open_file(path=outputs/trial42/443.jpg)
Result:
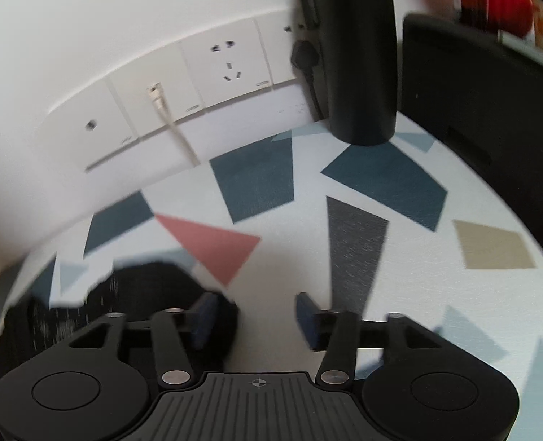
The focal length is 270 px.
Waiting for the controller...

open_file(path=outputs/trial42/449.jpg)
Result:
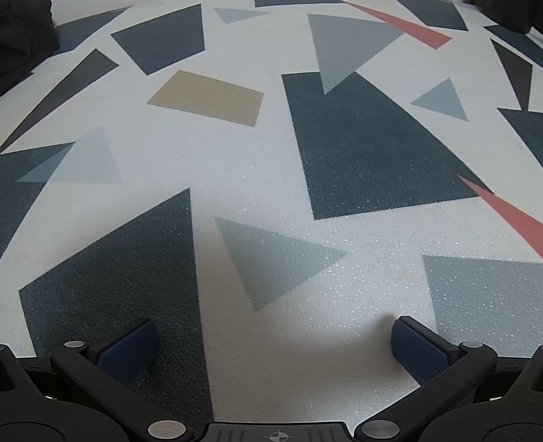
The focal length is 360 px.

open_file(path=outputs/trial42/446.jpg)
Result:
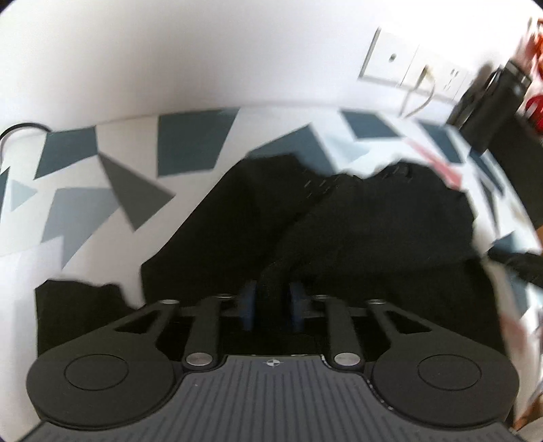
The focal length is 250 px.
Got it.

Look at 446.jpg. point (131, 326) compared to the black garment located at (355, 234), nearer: point (131, 326)
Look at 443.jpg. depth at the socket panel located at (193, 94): 274 mm
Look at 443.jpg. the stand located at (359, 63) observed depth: 220 mm
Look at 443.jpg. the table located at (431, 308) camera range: 161 mm
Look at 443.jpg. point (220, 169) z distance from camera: 309 mm
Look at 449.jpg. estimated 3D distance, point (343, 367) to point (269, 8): 372 mm
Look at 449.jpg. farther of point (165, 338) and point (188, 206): point (188, 206)
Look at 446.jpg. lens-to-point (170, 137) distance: 276 mm
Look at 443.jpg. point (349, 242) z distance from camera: 211 mm
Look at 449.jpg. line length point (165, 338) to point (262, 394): 49 mm
